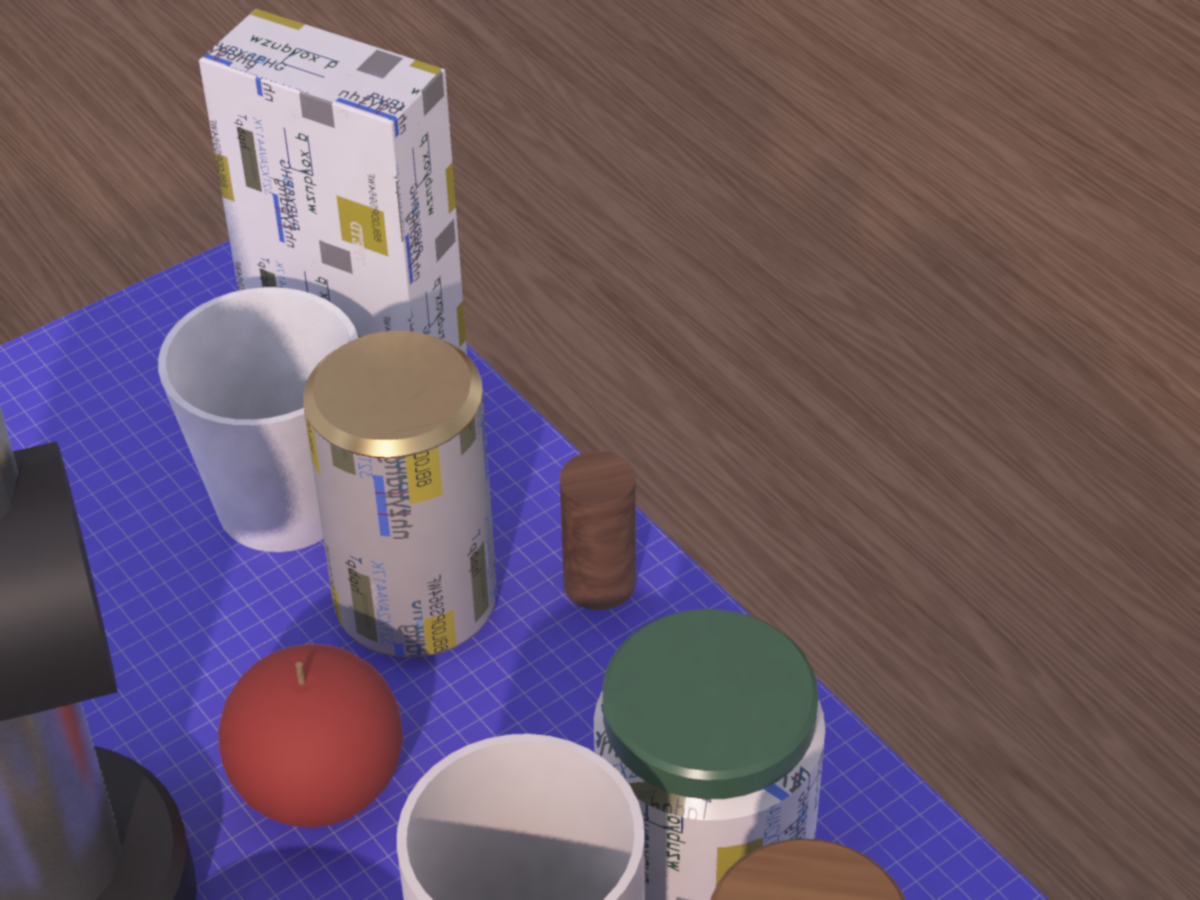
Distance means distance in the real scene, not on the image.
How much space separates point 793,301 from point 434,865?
4.319 ft

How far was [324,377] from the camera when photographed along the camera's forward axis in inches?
33.01

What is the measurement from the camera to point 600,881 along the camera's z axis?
2.541ft

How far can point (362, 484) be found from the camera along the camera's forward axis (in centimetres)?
82.8

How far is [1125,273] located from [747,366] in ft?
1.191

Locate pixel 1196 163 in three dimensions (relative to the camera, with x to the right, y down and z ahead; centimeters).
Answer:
(56.3, -27.1, 214.9)

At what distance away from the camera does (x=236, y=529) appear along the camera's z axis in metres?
0.938

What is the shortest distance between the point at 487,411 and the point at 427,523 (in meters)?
0.161

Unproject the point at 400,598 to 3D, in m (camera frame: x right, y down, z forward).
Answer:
(-0.076, 0.057, 0.871)

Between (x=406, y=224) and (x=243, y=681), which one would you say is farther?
(x=406, y=224)

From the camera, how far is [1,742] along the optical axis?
705 mm

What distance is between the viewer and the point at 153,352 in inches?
40.47

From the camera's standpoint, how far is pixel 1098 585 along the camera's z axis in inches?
70.27

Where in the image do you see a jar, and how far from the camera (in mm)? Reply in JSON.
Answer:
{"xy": [712, 743], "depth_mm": 747}

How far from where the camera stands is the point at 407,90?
87.2 centimetres

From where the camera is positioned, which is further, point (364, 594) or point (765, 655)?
point (364, 594)

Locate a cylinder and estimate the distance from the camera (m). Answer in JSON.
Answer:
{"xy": [598, 529], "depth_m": 0.883}

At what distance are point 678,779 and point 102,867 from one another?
0.203 m

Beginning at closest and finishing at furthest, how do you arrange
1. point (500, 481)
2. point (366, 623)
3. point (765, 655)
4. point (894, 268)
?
point (765, 655) → point (366, 623) → point (500, 481) → point (894, 268)
